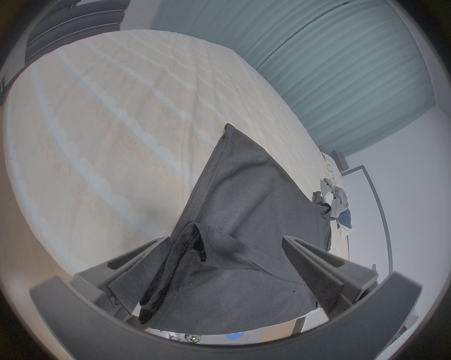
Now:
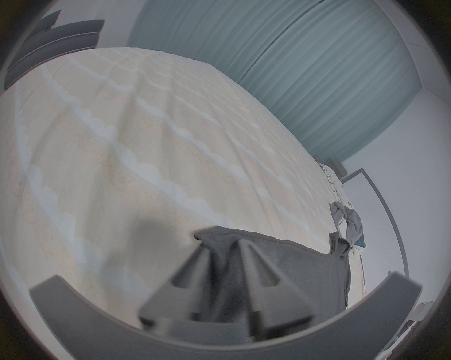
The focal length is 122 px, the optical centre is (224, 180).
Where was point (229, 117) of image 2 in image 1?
[245, 94]
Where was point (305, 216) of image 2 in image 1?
[290, 164]
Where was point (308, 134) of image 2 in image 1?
[315, 125]
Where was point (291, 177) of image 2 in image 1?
[284, 140]
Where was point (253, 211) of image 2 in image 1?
[254, 139]
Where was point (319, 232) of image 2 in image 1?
[302, 183]
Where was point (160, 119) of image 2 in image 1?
[210, 88]
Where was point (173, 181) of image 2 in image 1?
[220, 113]
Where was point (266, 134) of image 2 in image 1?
[271, 111]
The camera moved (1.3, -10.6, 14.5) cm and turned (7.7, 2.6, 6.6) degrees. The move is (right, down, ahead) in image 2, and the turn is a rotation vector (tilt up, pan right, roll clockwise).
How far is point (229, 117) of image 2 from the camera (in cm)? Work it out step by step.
Same point in image 1: (245, 94)
Lens distortion: too large to triangulate
Depth by eye ≈ 26.5 cm
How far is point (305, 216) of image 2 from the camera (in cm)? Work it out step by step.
Same point in image 1: (290, 164)
Lens distortion: too large to triangulate
Depth by eye ≈ 23.6 cm
